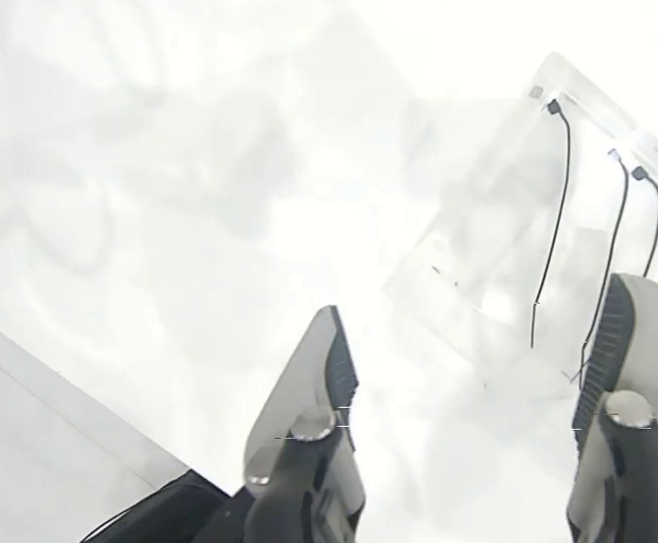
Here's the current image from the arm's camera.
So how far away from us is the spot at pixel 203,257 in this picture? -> 241 mm
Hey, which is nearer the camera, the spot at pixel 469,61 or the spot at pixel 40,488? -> the spot at pixel 469,61
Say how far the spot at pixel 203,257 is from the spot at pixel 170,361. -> 65 mm
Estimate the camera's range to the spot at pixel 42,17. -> 248 mm
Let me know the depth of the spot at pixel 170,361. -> 269 mm
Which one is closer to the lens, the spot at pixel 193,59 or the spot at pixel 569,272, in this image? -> the spot at pixel 569,272
